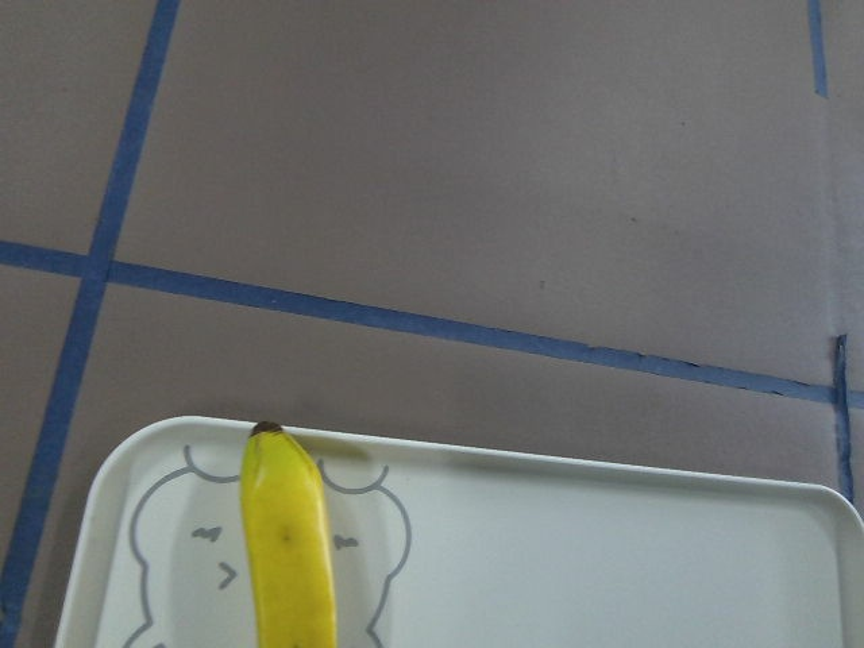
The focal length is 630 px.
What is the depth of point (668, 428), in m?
0.328
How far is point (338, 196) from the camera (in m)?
0.304
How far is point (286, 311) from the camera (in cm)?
28.5
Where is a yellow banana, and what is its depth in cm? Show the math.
Pixel: (286, 525)
Endpoints: (246, 540), (329, 532)
Apparent size = sqrt((329 - 246)**2 + (540 - 532)**2) = 83 px
Physical size ~ 3.0 cm
Distance = focal length * physical size / apparent size = 630 * 3.0 / 83 = 22.8 cm
